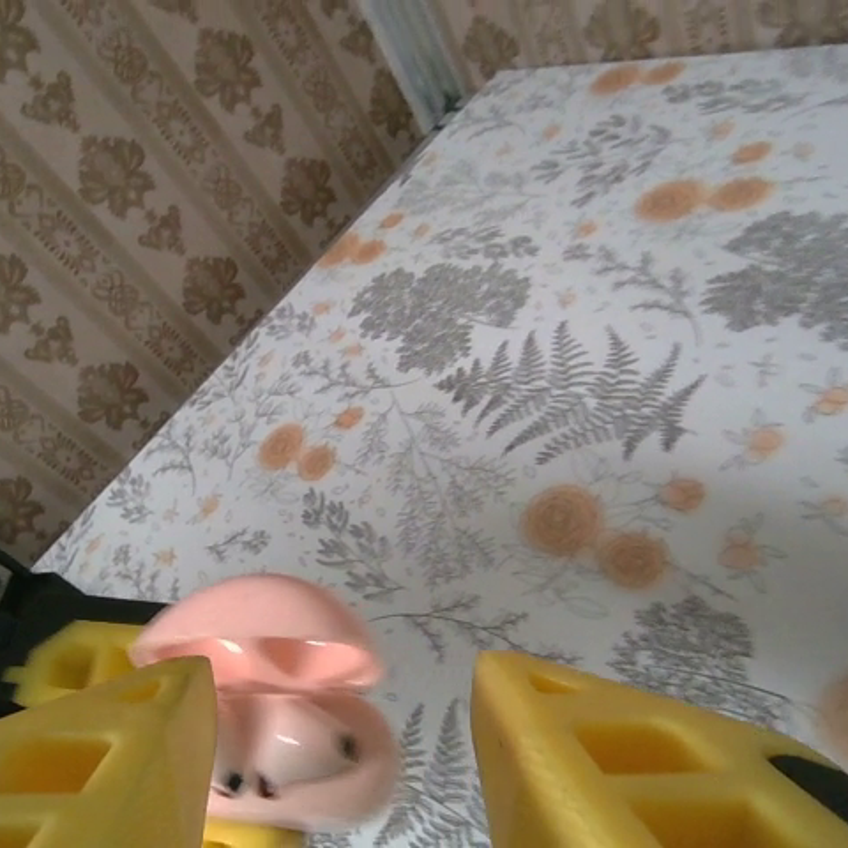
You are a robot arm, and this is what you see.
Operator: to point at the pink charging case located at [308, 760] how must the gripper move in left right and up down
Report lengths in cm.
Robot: The alignment correction needed for the pink charging case in the gripper frame is 0.6 cm left and 2.8 cm down.
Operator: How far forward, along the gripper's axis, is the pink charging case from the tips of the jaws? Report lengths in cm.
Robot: The along-axis distance from the fingertips to the pink charging case works out to 1.1 cm.
